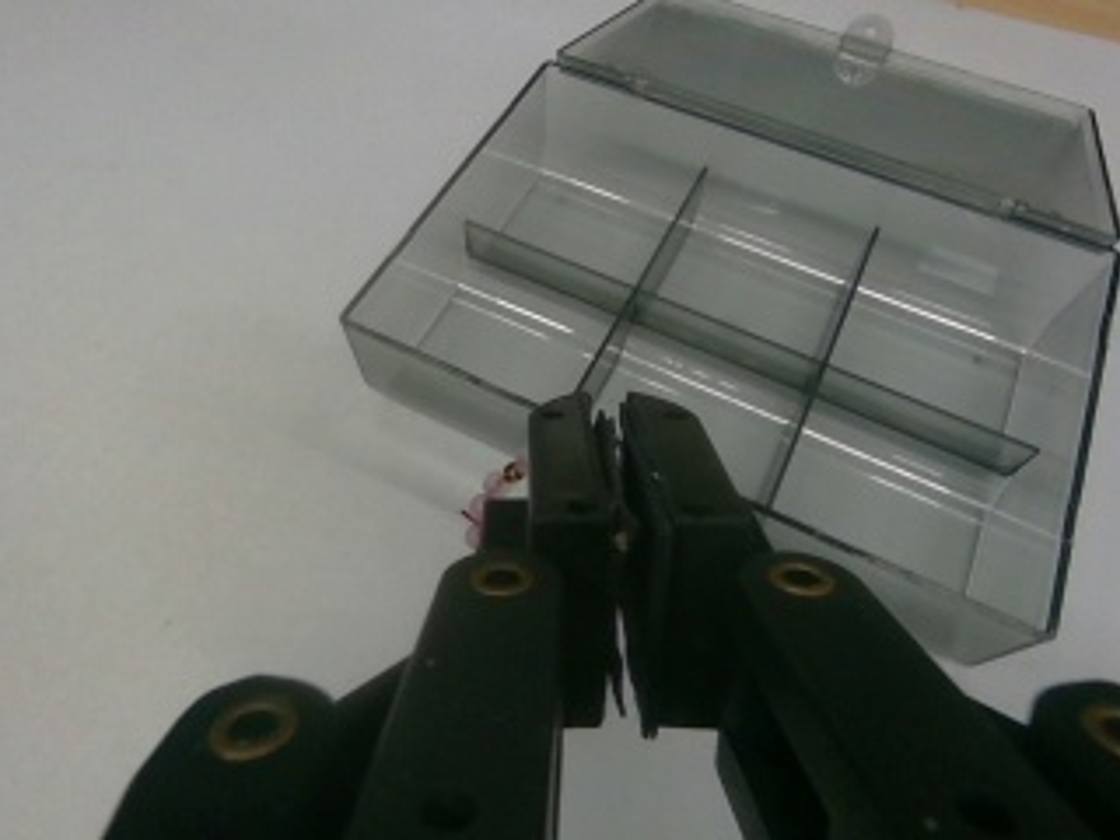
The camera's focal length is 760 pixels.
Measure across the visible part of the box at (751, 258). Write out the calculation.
Actual size ≈ 18.4 cm
Endpoints: (489, 136), (1091, 417)
Size in the image = √((1091 − 489)² + (417 − 136)²) = 664 px
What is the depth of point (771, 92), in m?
0.307
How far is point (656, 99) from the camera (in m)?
0.246
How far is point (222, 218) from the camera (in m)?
0.277
